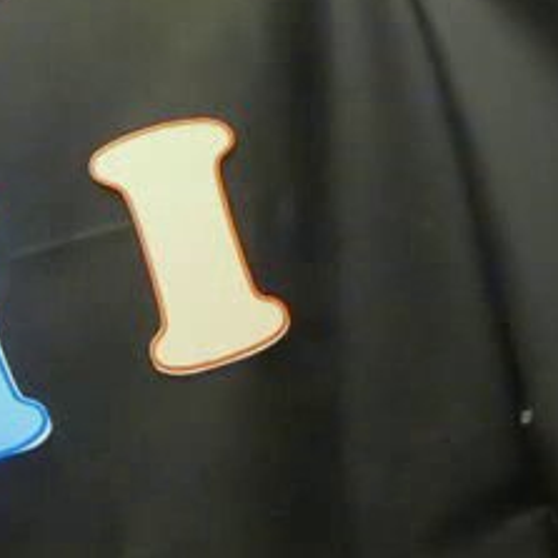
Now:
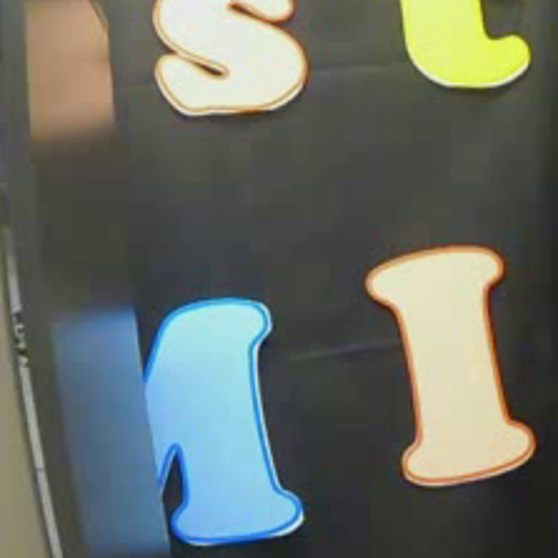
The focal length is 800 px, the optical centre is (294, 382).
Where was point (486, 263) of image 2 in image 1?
[216, 135]
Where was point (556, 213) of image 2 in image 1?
[290, 84]
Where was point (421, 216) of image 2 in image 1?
[144, 95]
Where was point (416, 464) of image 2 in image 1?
[164, 352]
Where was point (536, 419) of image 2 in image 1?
[288, 292]
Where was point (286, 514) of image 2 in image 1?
[32, 425]
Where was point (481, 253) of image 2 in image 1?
[209, 125]
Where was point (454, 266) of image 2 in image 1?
[181, 140]
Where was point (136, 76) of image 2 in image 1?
out of view
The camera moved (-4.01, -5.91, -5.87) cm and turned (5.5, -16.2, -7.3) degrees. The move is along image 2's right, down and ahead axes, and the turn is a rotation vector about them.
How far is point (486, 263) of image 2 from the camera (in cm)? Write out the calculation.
In image 1: (216, 135)
Lens distortion: too large to triangulate
Estimated depth ~ 96.4 cm
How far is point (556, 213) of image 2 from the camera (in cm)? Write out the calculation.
In image 1: (290, 84)
Lens distortion: too large to triangulate
Estimated depth ~ 98.6 cm
